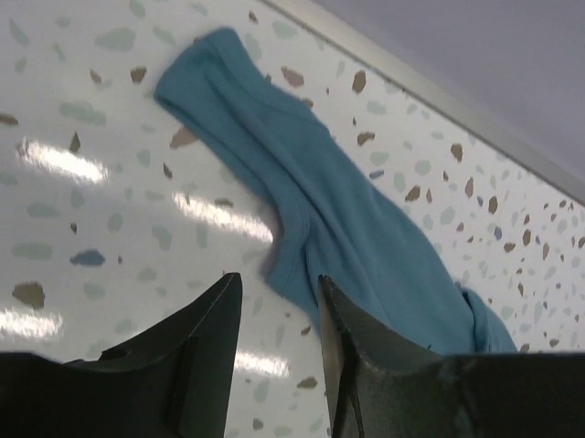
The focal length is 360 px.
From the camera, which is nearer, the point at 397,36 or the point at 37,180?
the point at 37,180

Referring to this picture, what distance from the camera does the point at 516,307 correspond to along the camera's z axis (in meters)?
0.41

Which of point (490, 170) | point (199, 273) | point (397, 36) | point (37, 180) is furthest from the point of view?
point (490, 170)

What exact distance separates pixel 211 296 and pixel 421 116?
0.29 m

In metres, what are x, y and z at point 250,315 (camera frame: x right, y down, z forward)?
(-0.037, 0.074, 0.280)

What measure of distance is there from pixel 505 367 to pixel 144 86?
260 millimetres

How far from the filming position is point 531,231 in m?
0.41

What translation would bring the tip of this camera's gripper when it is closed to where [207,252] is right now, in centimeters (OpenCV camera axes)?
(-5.9, -0.2, 11.5)

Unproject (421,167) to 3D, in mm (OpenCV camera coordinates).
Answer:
(117, -52, 337)

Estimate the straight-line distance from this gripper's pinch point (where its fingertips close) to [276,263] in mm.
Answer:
137

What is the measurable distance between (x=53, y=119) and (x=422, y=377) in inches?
10.12

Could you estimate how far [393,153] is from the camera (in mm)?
323

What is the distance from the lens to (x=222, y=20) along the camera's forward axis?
9.98 inches

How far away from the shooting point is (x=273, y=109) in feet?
0.88

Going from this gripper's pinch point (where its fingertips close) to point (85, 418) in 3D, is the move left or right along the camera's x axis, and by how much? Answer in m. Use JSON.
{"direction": "left", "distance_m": 0.017}

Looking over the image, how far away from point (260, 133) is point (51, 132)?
0.437 ft

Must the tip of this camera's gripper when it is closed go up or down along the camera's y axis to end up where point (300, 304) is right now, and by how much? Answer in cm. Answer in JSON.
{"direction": "down", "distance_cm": 4.4}

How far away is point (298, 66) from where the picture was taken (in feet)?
0.92

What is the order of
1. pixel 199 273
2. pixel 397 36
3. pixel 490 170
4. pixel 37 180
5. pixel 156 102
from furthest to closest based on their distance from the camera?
pixel 490 170 > pixel 397 36 > pixel 199 273 > pixel 156 102 > pixel 37 180

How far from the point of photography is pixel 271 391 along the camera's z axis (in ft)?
0.96

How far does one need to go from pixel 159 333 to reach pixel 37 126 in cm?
20.2

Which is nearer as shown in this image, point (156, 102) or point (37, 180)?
point (37, 180)

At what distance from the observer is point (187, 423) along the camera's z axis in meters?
0.07

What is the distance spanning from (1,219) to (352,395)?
0.793 feet

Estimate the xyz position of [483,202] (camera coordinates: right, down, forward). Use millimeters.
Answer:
(195, -21, 374)

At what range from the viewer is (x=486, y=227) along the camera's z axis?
1.245ft
